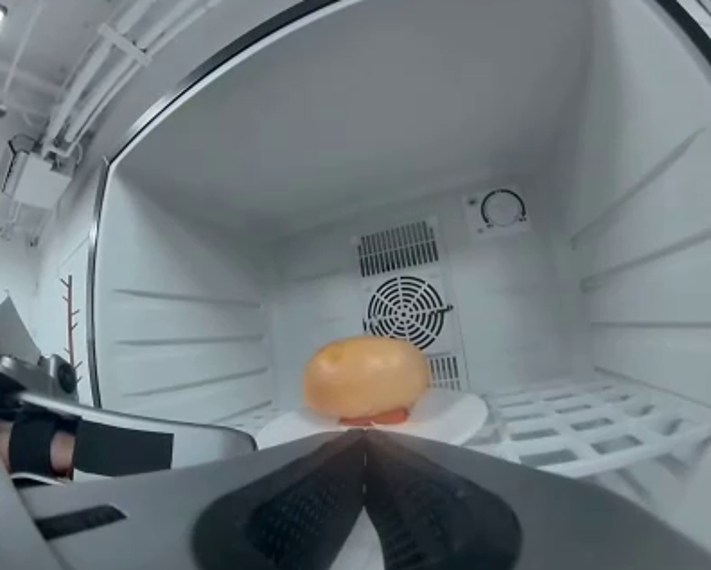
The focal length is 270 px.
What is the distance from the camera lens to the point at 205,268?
26.2 cm

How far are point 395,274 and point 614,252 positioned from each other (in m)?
0.201

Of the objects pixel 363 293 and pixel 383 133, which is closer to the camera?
pixel 383 133

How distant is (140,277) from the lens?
0.195 meters

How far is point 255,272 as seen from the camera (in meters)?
0.333

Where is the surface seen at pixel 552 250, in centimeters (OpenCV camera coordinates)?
(19.6, -3.6, 23.2)

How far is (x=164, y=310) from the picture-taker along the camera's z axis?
8.27 inches

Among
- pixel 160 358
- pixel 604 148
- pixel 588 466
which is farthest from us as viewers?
pixel 160 358

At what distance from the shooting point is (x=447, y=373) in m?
0.259

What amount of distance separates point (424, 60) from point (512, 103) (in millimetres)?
81

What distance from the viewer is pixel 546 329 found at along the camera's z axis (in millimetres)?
228

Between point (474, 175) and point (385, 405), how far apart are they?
239mm

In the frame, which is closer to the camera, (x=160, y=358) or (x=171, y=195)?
(x=160, y=358)

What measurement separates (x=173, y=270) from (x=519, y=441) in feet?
0.967

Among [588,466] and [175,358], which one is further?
[175,358]

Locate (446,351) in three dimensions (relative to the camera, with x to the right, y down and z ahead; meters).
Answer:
(0.092, 0.068, 0.261)

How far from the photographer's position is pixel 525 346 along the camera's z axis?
0.234 metres

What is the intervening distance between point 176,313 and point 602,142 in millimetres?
357

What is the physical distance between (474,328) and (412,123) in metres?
0.196

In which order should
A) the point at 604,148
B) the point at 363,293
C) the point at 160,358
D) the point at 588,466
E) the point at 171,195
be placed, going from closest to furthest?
the point at 588,466 → the point at 604,148 → the point at 160,358 → the point at 171,195 → the point at 363,293

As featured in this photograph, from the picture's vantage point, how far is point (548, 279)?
0.233 m

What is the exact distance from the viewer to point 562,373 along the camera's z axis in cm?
21.6

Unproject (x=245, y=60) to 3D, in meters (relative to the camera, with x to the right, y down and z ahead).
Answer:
(-0.065, -0.130, 0.126)
